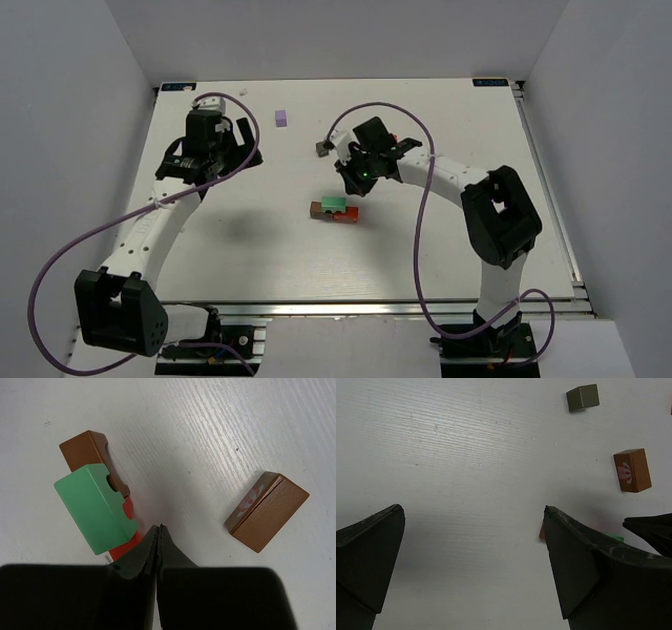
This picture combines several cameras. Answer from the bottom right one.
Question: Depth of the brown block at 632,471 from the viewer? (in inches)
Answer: Looks like 14.1 in.

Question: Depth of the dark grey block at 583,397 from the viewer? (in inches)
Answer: Looks like 13.0 in.

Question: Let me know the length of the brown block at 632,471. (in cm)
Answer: Best guess, 6.3 cm.

